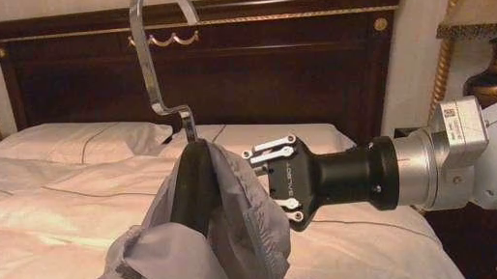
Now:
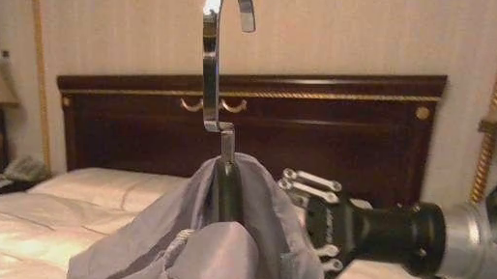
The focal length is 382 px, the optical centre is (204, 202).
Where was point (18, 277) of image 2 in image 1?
out of view
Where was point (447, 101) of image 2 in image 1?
[405, 8]
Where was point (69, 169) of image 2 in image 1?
[19, 128]
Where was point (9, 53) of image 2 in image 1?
out of view
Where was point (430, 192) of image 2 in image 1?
[392, 106]
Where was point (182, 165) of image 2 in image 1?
[141, 110]
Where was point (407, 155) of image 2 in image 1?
[367, 71]
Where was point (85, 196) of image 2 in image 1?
[42, 154]
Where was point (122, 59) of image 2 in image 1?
out of view
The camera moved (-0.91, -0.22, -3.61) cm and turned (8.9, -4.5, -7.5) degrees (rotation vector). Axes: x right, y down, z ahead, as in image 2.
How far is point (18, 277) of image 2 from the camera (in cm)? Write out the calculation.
Same point in image 1: out of view, so can't triangulate
Estimated depth ≈ 99.6 cm
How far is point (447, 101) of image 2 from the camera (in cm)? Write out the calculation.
Same point in image 1: (405, 8)
Lens distortion: small
With the camera's turn undone = (405, 8) rotated by (-8.9, 4.5, 7.5) degrees = (451, 99)
Disparity in x = 451 − 447 = 4 px, too small to triangulate
Estimated depth ≈ 151.7 cm
